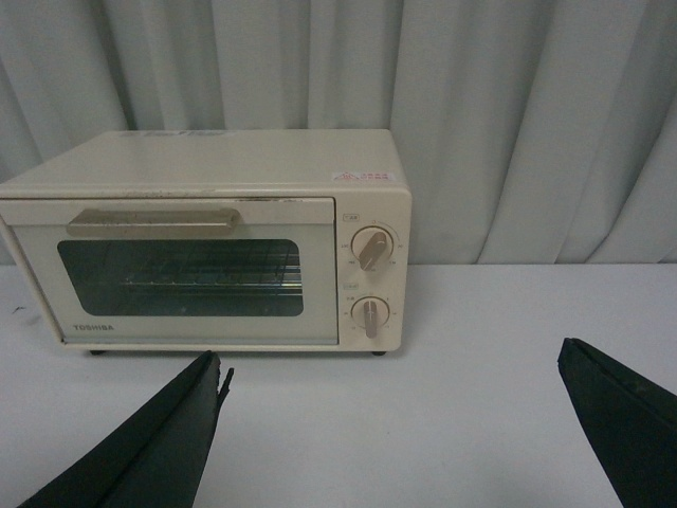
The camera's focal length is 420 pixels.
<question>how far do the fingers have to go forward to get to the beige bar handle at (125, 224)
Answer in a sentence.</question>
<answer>Depth-wise, along the approach, the beige bar handle at (125, 224) lies in front of the fingers by 22.3 centimetres.</answer>
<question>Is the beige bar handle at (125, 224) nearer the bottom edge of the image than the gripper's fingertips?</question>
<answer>No.</answer>
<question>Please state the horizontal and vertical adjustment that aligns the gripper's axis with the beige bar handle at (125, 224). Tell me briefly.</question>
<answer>Go 17.7 centimetres left and 7.2 centimetres down.</answer>
